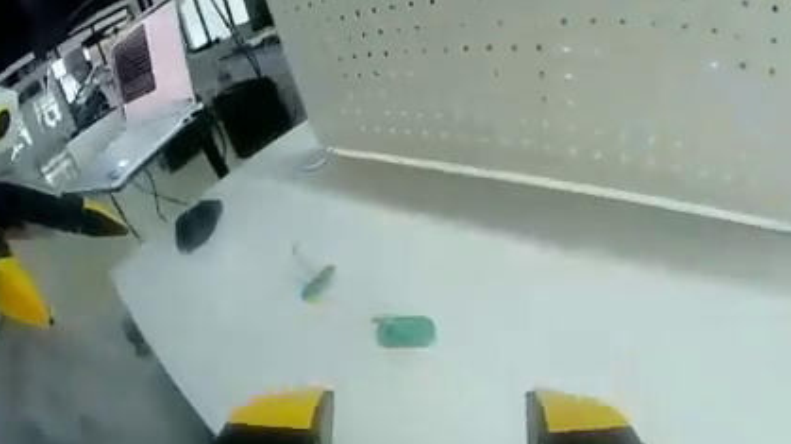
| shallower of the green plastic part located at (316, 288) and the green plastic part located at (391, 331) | the green plastic part located at (391, 331) |
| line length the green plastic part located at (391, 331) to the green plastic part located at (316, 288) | 11 centimetres |
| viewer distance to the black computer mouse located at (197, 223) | 50 centimetres |
